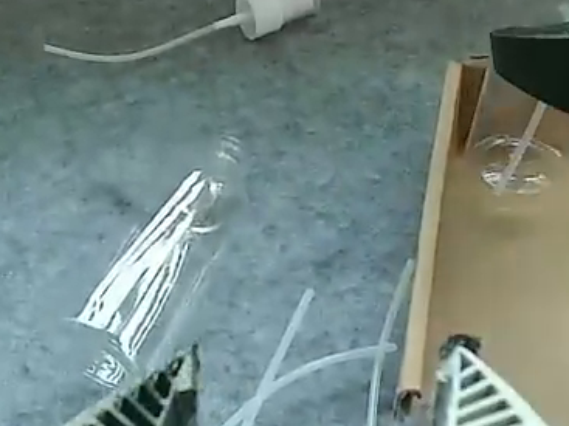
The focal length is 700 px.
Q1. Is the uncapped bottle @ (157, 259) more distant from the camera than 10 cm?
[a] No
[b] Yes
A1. [b] Yes

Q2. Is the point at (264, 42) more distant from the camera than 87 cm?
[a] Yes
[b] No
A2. [b] No

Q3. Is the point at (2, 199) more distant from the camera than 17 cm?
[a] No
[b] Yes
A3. [b] Yes

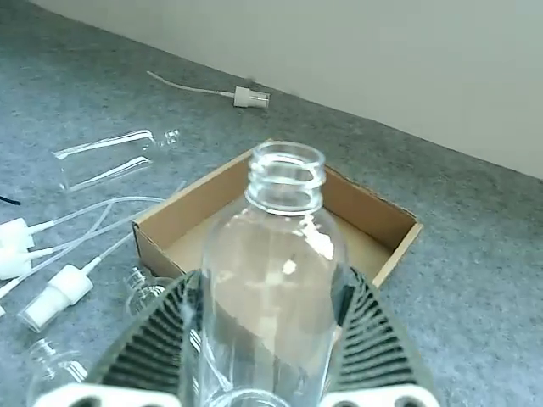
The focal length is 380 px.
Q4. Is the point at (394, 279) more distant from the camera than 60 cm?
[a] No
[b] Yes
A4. [a] No

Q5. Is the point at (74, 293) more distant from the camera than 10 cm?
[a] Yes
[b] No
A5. [a] Yes

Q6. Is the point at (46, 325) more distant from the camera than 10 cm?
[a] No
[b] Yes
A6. [b] Yes

